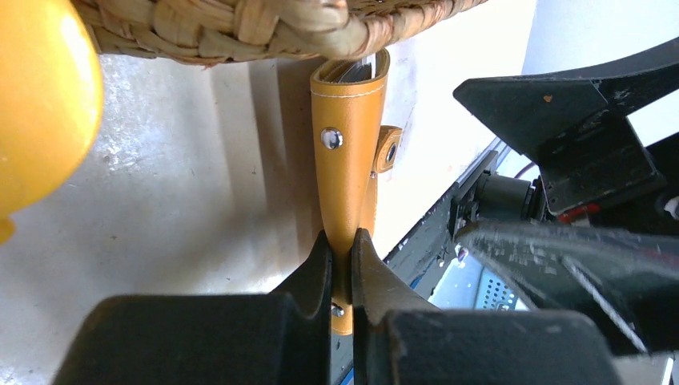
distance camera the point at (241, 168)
11.9 cm

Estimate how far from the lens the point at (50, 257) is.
7.8 cm

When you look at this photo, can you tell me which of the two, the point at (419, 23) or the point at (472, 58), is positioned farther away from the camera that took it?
The point at (472, 58)

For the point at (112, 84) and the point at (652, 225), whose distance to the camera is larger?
The point at (652, 225)

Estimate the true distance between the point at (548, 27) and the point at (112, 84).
70.1 cm

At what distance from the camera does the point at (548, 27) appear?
59.0 cm

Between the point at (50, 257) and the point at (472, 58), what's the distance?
33.9 cm

